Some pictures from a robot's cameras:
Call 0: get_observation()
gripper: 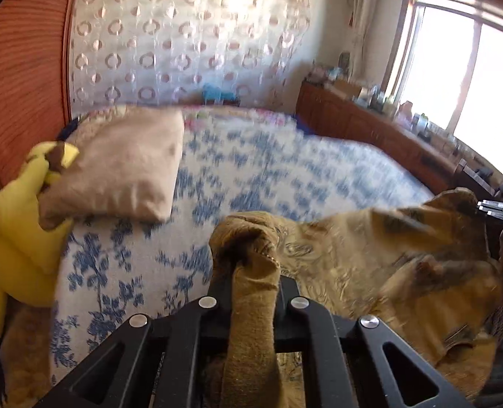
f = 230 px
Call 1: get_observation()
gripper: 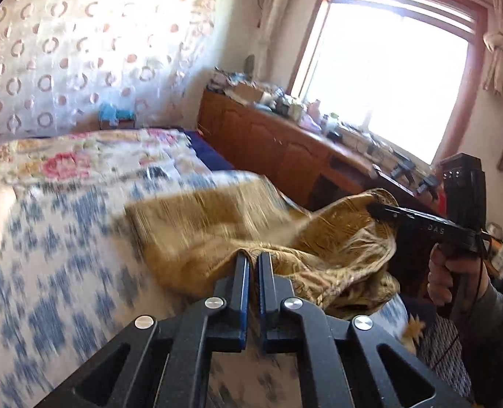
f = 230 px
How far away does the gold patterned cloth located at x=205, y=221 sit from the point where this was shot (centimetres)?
About 33 centimeters from the camera.
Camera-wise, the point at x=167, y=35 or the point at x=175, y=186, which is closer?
The closer one is the point at x=175, y=186.
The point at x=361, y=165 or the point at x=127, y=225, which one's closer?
the point at x=127, y=225
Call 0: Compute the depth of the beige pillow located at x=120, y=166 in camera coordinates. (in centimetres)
Depth: 21 centimeters.
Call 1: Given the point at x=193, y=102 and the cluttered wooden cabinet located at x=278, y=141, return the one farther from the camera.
The more distant is the point at x=193, y=102.
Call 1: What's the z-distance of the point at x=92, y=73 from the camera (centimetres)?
I'd say 126 centimeters.
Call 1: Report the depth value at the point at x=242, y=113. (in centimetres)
It's about 177 centimeters away.
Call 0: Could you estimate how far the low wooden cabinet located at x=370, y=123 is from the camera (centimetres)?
I'd estimate 154 centimeters.
